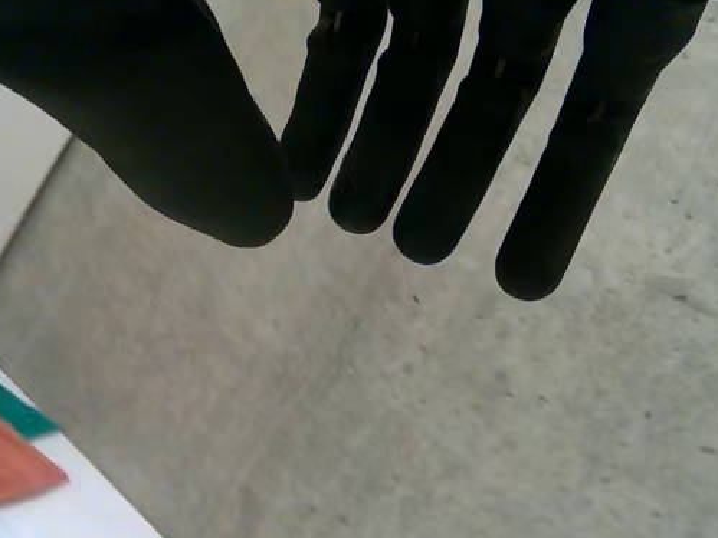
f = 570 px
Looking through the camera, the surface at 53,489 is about 67 cm away.
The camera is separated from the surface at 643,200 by 59 cm.
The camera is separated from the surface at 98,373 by 81 cm.
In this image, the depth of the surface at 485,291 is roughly 64 cm.
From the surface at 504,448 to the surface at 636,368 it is 16 cm.
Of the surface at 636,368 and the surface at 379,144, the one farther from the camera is the surface at 636,368.
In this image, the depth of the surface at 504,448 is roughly 59 cm.
